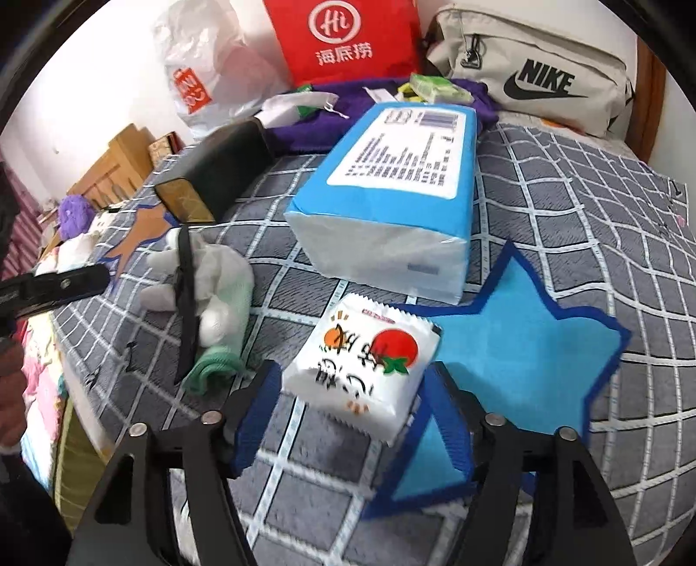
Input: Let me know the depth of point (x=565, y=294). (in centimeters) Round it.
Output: 12
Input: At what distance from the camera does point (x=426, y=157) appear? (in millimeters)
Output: 125
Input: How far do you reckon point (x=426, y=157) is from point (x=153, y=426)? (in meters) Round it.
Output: 0.24
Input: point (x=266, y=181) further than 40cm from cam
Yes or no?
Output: No
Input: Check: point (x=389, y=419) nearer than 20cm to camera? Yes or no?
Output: Yes
